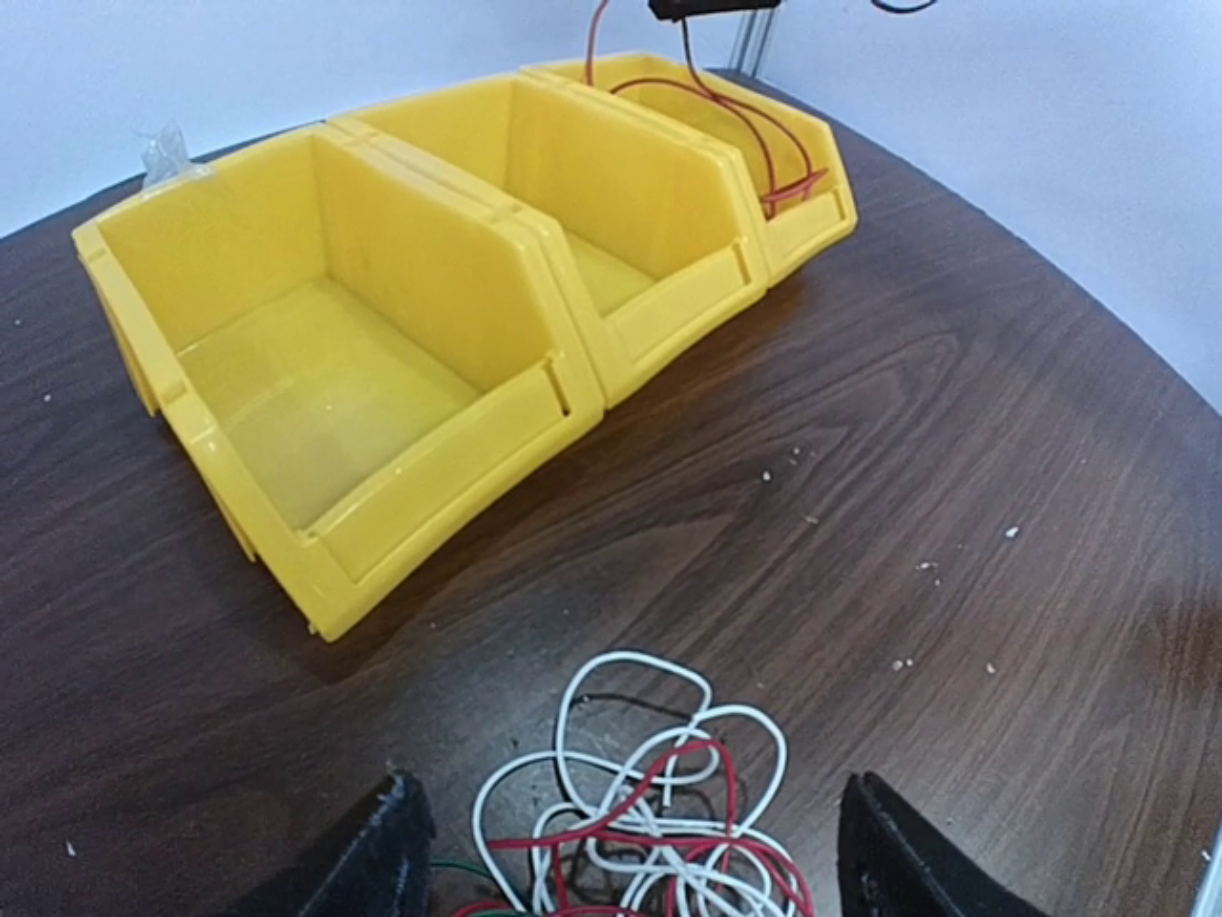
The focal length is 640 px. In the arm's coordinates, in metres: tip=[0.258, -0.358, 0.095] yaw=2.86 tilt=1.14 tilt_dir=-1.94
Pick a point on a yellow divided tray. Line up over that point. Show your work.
Yellow divided tray: at (354, 344)
Spot straight below the gripper: (581, 863)
Gap right in the image ~ -0.108 m
Gap up in the image ~ 0.187 m
Image right, in the arm's axes = (cos(yaw), sin(yaw)) = (cos(2.86), sin(2.86)) = (-0.961, 0.278)
Image up, in the arm's axes = (-sin(yaw), cos(yaw)) = (-0.278, -0.961)
Move = gap right * image right + gap up * image up = -0.108 * (-0.961, 0.278) + 0.187 * (-0.278, -0.961) = (0.052, -0.210) m
Target = tip + move = (0.258, -0.358) + (0.052, -0.210) = (0.310, -0.568) m
Distance to move = sqrt(0.052**2 + (-0.210)**2) = 0.216 m
Lined up to begin with (within 0.02 m)? 0.216 >= 0.02, so no
